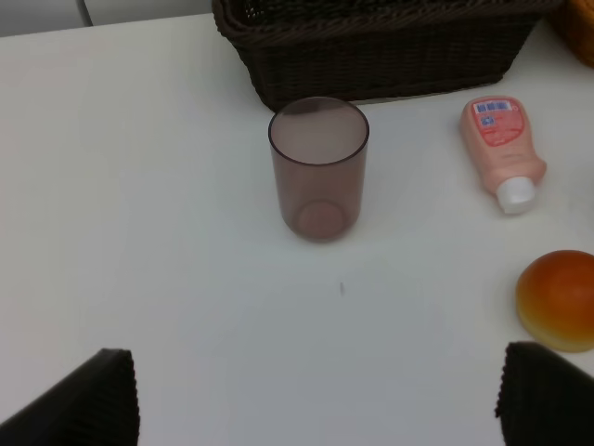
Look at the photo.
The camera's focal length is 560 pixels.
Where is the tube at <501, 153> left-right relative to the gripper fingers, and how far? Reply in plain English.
Close to 15.4 centimeters right.
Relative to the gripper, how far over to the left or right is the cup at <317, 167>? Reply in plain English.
It comes to 0.8 centimeters right.
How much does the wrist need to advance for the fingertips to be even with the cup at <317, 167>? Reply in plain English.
About 24.1 centimeters along the axis.
